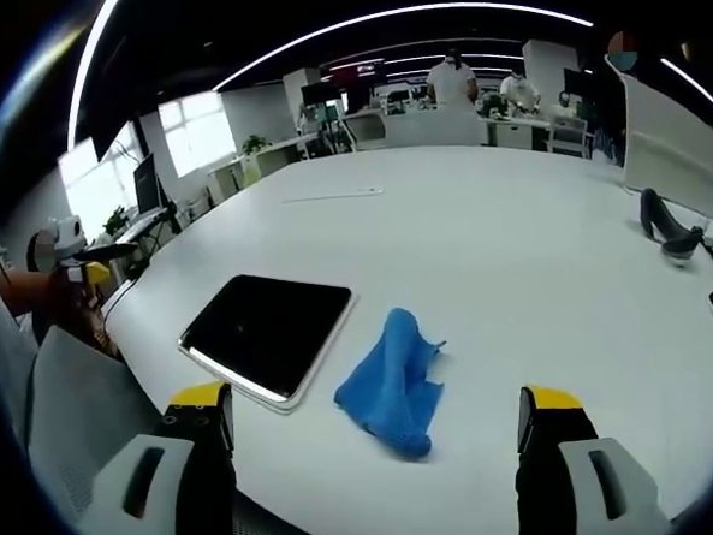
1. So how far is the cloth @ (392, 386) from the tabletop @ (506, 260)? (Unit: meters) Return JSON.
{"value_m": 0.236}
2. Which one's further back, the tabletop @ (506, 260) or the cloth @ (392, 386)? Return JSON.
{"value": "tabletop"}
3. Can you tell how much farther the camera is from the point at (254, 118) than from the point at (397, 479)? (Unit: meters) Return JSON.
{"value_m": 4.416}
